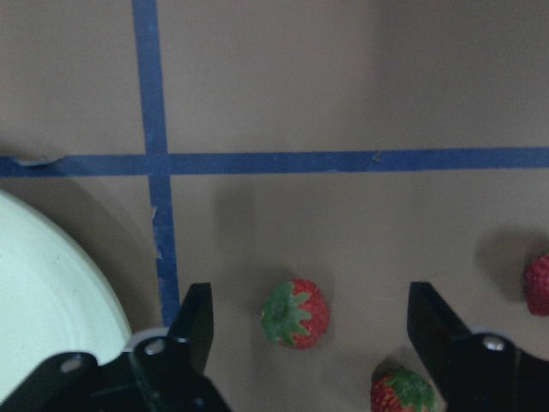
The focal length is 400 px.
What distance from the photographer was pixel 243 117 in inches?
6.89

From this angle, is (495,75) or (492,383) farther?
(495,75)

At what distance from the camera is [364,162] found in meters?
0.183

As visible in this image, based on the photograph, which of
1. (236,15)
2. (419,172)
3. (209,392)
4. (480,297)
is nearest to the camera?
(209,392)

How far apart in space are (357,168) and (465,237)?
66mm

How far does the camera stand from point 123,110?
0.172 metres

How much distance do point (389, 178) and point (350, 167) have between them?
1.9 cm

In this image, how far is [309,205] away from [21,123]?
13.1 centimetres

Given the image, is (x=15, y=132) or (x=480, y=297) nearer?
(x=15, y=132)

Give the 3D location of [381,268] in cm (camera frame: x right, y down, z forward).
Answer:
(5.0, 3.2, 20.1)

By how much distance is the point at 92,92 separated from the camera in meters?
0.170

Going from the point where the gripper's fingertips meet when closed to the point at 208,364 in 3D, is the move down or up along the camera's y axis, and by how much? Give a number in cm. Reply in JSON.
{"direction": "down", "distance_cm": 4.7}

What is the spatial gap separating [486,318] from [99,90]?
0.721ft

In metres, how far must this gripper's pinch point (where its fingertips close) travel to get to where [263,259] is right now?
0.044

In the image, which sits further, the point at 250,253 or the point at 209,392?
the point at 250,253

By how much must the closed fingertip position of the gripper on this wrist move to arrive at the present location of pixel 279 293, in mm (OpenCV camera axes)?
(-12, 3, 28)

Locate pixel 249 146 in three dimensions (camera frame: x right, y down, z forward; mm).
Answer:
(-14, -26, 179)

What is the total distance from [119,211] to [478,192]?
0.552 feet

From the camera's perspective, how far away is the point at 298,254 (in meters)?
0.197

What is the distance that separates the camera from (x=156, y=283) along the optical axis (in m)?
0.198

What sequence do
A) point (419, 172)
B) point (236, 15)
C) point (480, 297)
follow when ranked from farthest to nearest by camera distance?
point (480, 297) > point (419, 172) > point (236, 15)

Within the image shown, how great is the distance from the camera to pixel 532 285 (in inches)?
7.55

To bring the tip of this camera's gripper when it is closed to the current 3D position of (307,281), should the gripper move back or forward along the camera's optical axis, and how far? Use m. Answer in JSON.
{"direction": "forward", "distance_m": 0.031}

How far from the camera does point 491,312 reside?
0.694ft

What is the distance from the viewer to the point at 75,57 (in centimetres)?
16.5

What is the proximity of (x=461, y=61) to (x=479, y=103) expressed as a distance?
21 mm

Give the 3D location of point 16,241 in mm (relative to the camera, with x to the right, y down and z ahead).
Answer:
(-118, 17, 179)
